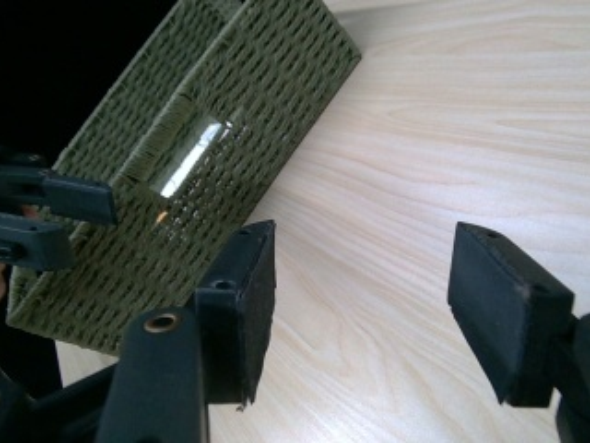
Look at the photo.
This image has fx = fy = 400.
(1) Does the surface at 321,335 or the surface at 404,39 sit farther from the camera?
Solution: surface at 404,39
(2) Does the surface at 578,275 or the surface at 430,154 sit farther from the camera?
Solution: surface at 430,154
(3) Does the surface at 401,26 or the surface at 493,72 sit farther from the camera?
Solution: surface at 401,26
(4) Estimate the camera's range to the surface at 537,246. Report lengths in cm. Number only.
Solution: 20.4
